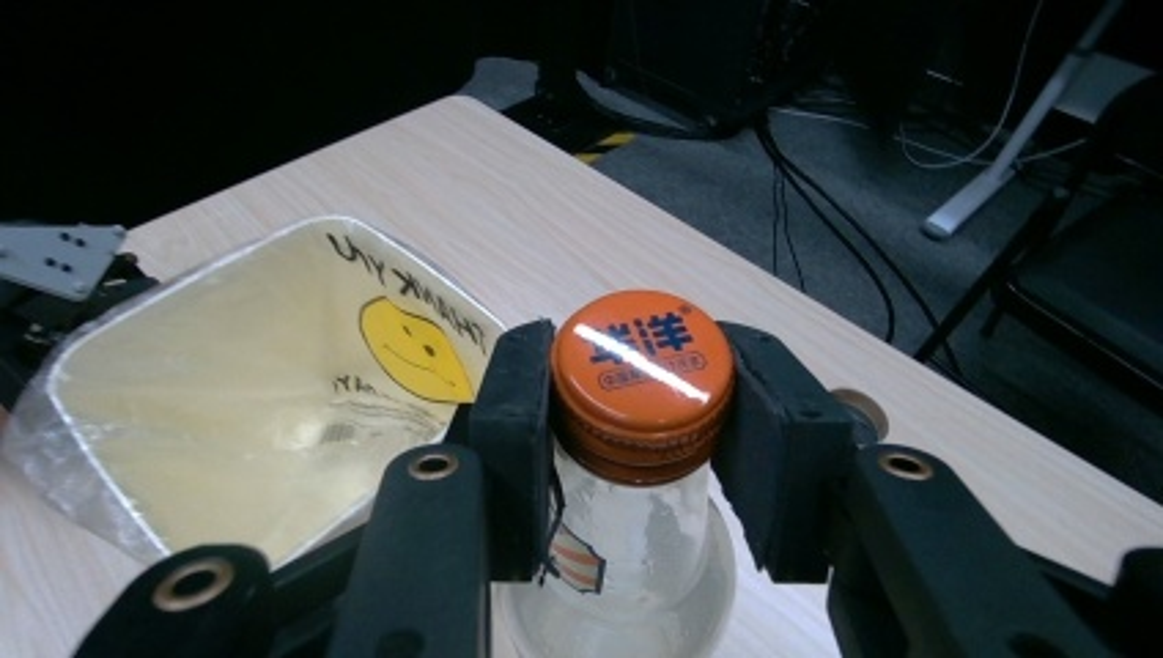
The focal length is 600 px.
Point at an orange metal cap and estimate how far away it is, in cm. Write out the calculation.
Position in the image: (643, 363)
Opposite edges: (643, 291), (643, 483)
Apparent size = 483 - 291 = 192 px
Real size ≈ 3.0 cm
Depth = focal length * real size / apparent size = 600 * 3.0 / 192 = 9.4 cm
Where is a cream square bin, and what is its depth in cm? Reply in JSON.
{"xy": [215, 418], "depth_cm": 31.8}
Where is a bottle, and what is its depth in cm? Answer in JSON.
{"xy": [634, 327], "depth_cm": 9.2}
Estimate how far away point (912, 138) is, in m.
1.863
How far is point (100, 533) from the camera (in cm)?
21.4
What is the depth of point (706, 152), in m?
1.759
